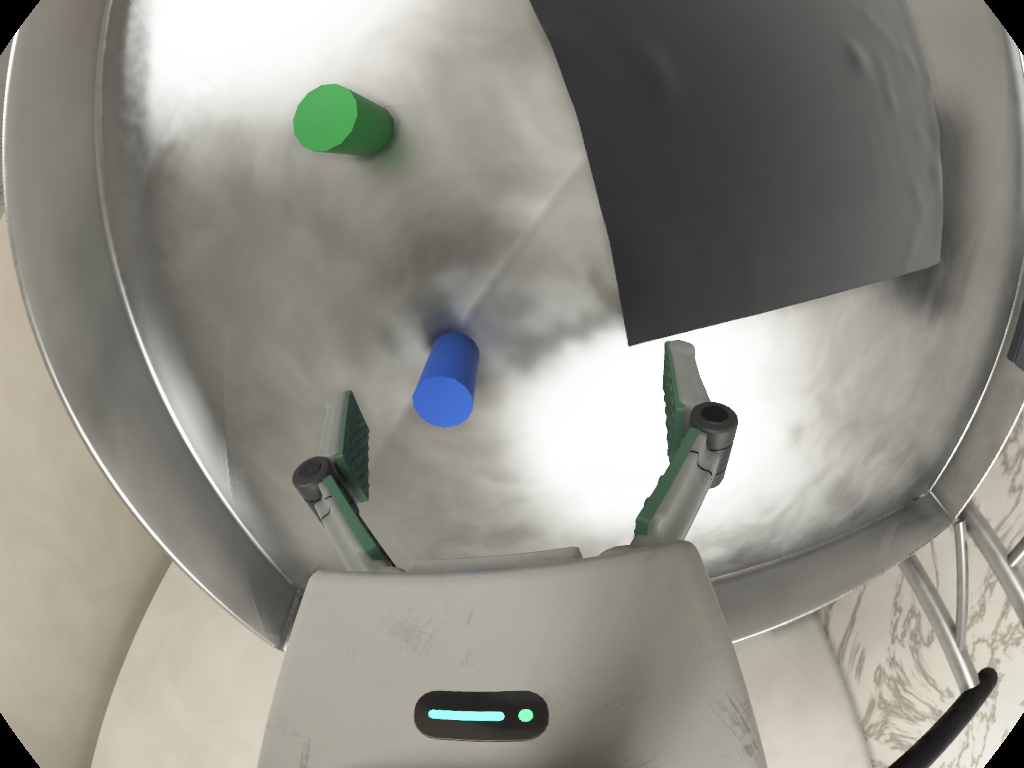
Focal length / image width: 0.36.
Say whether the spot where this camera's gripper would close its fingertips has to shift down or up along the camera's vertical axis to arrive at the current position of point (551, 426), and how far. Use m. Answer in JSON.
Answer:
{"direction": "down", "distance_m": 0.023}

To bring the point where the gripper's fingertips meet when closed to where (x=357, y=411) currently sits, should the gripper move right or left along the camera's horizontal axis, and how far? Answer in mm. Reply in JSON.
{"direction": "left", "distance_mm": 69}

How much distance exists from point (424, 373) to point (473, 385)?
0.02 metres

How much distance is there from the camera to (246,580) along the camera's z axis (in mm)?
264

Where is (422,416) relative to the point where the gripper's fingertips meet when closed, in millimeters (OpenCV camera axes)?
(-37, 12, -3)

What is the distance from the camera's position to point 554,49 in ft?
0.36

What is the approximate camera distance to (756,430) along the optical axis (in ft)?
0.73

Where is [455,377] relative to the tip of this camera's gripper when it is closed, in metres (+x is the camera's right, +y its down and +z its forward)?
(-0.021, -0.005, -0.011)

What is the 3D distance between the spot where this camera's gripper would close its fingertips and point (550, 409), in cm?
5.7

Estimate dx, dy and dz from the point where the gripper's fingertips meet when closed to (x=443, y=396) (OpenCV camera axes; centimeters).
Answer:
(-2.6, 0.3, -0.9)

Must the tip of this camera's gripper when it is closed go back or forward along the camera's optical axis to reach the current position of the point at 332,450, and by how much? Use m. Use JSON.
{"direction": "back", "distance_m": 0.041}

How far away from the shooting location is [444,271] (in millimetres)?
167

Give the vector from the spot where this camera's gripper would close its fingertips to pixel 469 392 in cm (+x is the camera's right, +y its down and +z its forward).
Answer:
(-1.5, 0.2, -0.9)

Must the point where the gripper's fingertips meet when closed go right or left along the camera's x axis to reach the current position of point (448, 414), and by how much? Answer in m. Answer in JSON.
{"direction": "left", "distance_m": 0.025}

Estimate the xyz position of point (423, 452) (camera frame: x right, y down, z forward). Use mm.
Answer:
(-56, 43, 225)

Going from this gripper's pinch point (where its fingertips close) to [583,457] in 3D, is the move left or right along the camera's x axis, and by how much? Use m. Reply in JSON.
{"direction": "right", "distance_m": 0.048}

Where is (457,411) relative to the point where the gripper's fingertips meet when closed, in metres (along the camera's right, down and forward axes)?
(-0.021, 0.010, -0.005)

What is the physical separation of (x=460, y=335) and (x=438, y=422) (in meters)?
0.05

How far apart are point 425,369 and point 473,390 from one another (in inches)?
0.92

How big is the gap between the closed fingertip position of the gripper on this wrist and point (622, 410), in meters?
0.09
